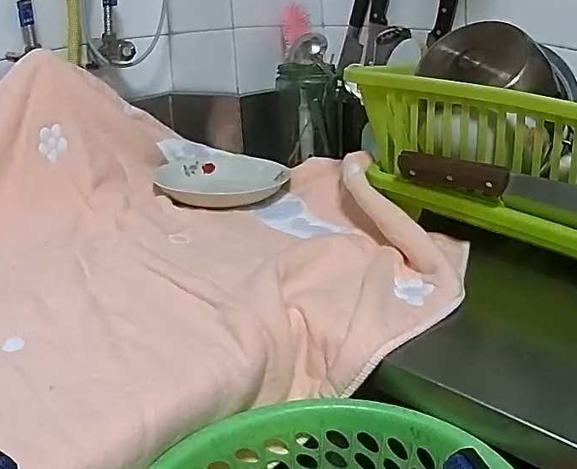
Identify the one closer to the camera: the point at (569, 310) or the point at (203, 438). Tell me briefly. Closer: the point at (203, 438)
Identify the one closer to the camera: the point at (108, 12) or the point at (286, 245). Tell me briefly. Closer: the point at (286, 245)
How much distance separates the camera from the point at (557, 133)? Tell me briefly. About 17.2 inches from the camera.
